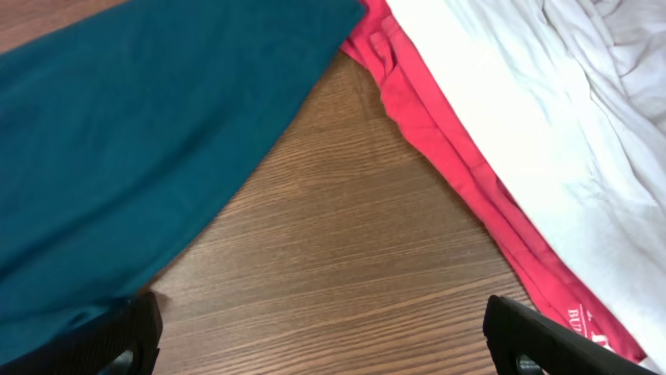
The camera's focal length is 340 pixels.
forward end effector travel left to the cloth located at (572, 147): 18.7 centimeters
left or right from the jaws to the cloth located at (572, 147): right
